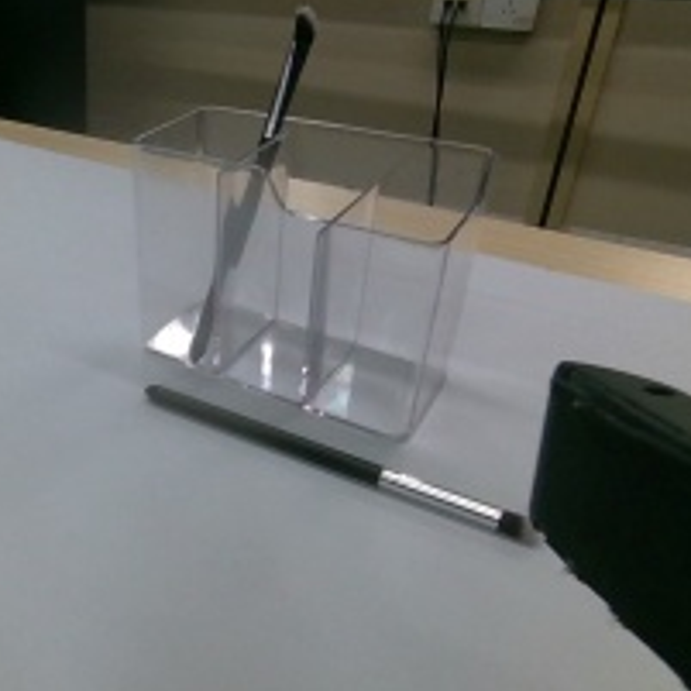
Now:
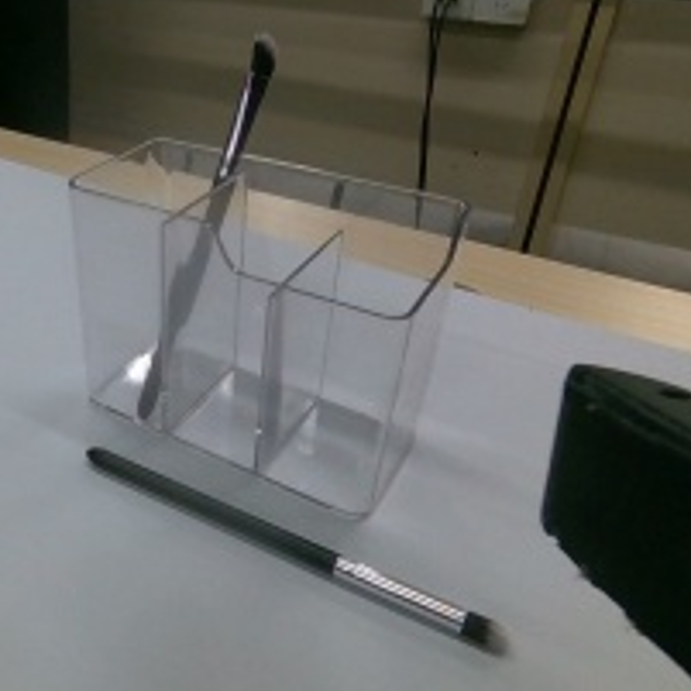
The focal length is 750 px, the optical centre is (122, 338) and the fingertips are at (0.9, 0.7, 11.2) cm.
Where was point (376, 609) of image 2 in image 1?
[418, 512]
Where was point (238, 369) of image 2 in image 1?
[280, 322]
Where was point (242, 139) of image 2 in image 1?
[284, 105]
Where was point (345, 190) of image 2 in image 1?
[379, 147]
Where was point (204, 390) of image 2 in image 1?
[250, 338]
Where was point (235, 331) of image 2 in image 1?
[277, 283]
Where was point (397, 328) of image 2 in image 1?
[434, 258]
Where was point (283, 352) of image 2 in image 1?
[328, 291]
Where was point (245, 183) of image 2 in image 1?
[288, 145]
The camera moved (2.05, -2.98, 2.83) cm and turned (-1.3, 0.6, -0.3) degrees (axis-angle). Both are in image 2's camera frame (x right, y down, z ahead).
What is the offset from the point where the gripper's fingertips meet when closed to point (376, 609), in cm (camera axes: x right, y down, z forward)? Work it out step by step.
In image 1: (418, 512)
Lens distortion: small
Corrected for the turn = (418, 512) rotated by (1.3, -0.6, 0.3) degrees = (407, 495)
Disparity in y = 495 − 609 = -114 px
Pixels from centre = 495 − 338 = 157 px
Depth = (focal length × move down − pixels from centre × move ahead) / disparity = (750 × (-2.98) − 157 × 2.83) / (-114) = (-2235 − 444.31) / (-114) = -2679.31 / (-114) = 23.5 cm
Right of the camera = (x − centre x) × depth / focal length = (376 − 122) × 23.5 / 750 = 8.0 cm
Down from the camera = (y − centre y) × depth / focal length = (609 − 338) × 23.5 / 750 = 8.5 cm
From the fingertips = (right, down, depth) − fingertips = (8.0, 8.5, 23.5) − (0.9, 0.7, 11.2) = (7.1, 7.8, 12.3) cm
Would closing now pinch that exact spot? no
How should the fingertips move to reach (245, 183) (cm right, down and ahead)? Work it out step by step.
In image 1: (288, 145)
Lens distortion: small
Corrected for the turn = (288, 145) rotated by (1.3, -0.6, 0.3) degrees = (282, 128)
Disparity in y = 128 − 183 = -55 px
Pixels from centre = 128 − 338 = -210 px
Depth = (focal length × move down − pixels from centre × move ahead) / disparity = (750 × (-2.98) − (-210) × 2.83) / (-55) = (-2235 − (-594.3)) / (-55) = -1640.7 / (-55) = 29.8 cm
Right of the camera = (x − centre x) × depth / focal length = (245 − 122) × 29.8 / 750 = 4.9 cm
Down from the camera = (y − centre y) × depth / focal length = (183 − 338) × 29.8 / 750 = -6.2 cm
From the fingertips = (right, down, depth) − fingertips = (4.9, -6.2, 29.8) − (0.9, 0.7, 11.2) = (4.0, -6.9, 18.6) cm
Would closing now pinch that exact spot? no
